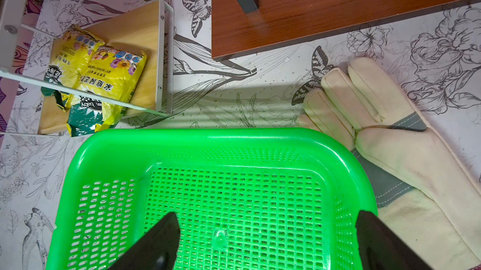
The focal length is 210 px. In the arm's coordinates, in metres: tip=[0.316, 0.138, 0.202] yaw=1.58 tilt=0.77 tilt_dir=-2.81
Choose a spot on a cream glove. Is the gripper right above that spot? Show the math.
Cream glove: pixel (409, 150)
Where the gripper would land: (313, 187)
Gap right in the picture ~ 0.110 m
Gap up in the picture ~ 0.042 m
Picture right, in the arm's axes = (cos(yaw), sin(yaw)) = (cos(1.58), sin(1.58)) = (-0.009, 1.000)
Picture up, in the arm's axes = (-sin(yaw), cos(yaw)) = (-1.000, -0.009)
Move = gap right * picture right + gap up * picture up = 0.110 * (-0.009, 1.000) + 0.042 * (-1.000, -0.009) = (-0.043, 0.110) m
Target = tip + move = (0.316, 0.138) + (-0.043, 0.110) = (0.273, 0.248) m
Distance to move = sqrt((-0.043)**2 + 0.110**2) = 0.118 m
Lined up (within 0.02 m)? 0.118 >= 0.02, so no
